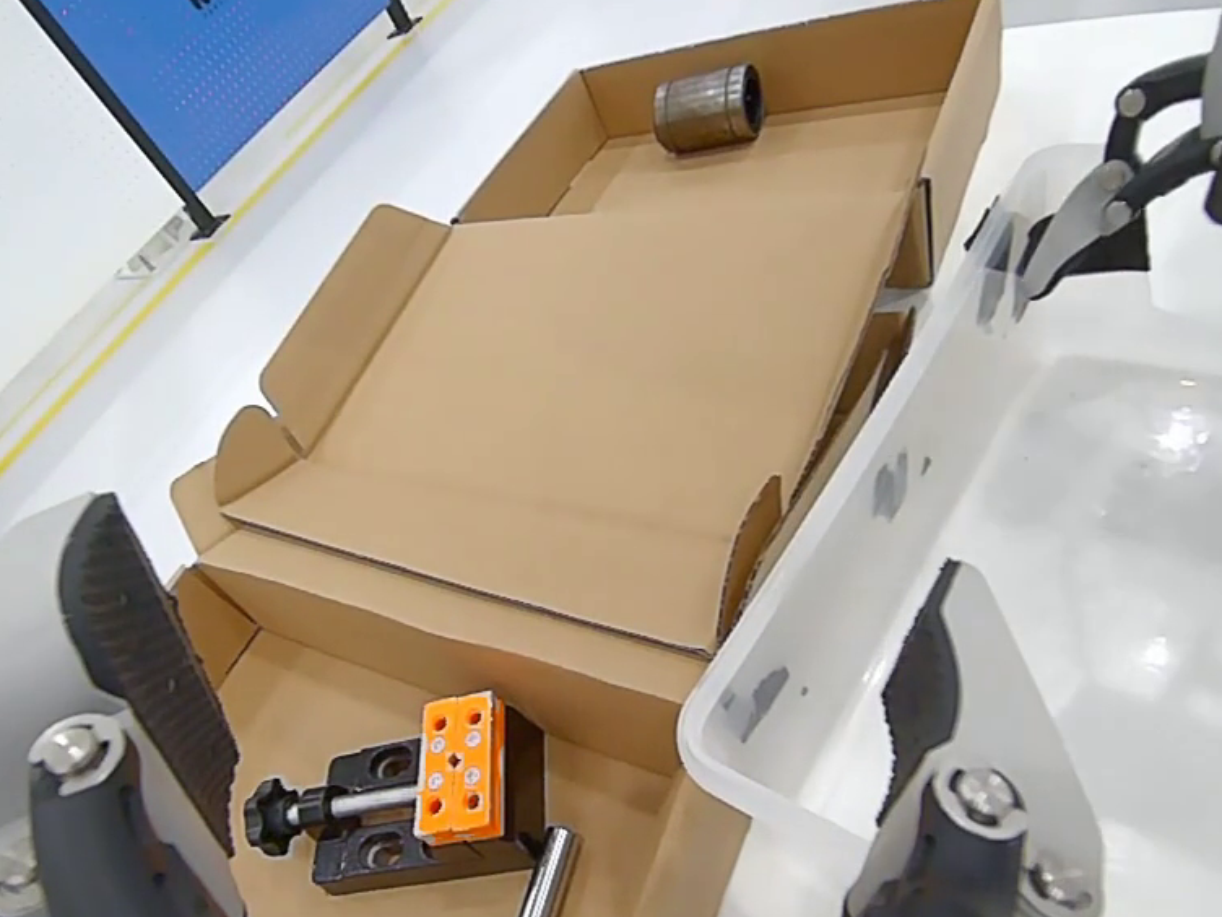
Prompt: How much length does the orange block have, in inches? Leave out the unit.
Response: 2.2

